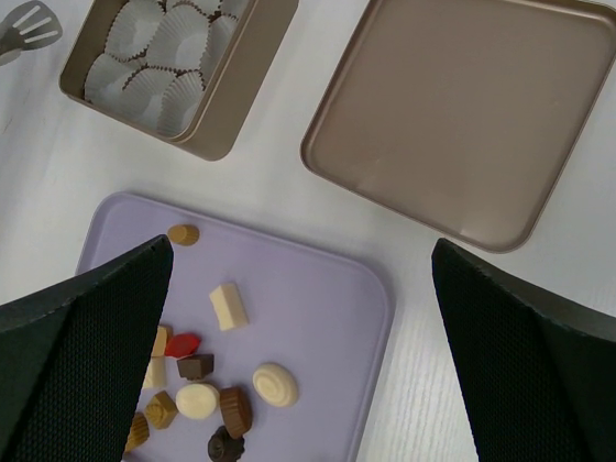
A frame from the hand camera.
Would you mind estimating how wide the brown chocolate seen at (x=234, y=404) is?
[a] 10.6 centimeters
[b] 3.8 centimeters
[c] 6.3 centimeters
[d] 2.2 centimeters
[d]

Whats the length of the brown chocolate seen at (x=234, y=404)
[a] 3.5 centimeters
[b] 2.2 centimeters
[a]

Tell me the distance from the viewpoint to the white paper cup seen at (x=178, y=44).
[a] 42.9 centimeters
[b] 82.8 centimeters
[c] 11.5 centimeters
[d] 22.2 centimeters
[a]

